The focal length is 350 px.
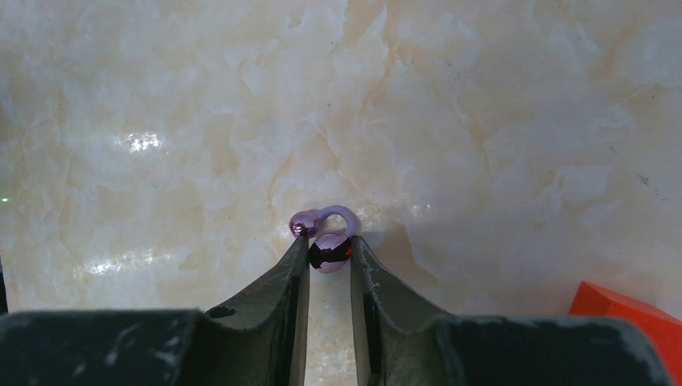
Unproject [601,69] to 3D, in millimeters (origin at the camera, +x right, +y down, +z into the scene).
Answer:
(95, -46, 126)

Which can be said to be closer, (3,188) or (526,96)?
(526,96)

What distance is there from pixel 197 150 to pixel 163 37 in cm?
6.3

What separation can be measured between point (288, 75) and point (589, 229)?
0.455ft

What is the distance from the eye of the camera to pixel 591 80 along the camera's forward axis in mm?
127

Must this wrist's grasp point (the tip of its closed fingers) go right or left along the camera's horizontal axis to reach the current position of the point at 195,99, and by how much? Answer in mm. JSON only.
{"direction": "left", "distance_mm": 69}

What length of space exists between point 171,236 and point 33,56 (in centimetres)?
14.4

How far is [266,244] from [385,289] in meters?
0.090

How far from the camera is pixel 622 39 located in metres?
0.124

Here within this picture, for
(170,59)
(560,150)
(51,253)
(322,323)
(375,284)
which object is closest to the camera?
(375,284)

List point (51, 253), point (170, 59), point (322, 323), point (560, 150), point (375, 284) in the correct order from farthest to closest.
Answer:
point (51, 253) → point (170, 59) → point (322, 323) → point (560, 150) → point (375, 284)

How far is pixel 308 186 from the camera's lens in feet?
0.519

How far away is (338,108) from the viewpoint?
0.504 feet

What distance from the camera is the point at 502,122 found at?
135mm

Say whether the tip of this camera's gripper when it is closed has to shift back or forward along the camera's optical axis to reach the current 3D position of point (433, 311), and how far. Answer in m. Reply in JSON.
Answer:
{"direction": "back", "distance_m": 0.075}

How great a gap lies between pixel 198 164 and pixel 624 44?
7.30 inches

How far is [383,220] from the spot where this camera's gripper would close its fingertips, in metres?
0.024

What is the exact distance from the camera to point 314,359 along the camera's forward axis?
0.521 feet

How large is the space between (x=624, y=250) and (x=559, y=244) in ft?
0.069

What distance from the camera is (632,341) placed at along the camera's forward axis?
32 mm

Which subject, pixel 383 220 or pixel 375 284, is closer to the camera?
pixel 375 284

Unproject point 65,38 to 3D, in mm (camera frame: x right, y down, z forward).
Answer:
(-159, -91, 199)

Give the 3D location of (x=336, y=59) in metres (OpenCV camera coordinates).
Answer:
(-0.002, -0.060, 0.153)

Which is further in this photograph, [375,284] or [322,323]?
[322,323]

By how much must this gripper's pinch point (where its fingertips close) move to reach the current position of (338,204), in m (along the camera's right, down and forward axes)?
(0.003, -0.016, 0.005)

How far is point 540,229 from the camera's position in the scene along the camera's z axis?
0.132m

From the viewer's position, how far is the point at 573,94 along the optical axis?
0.421ft
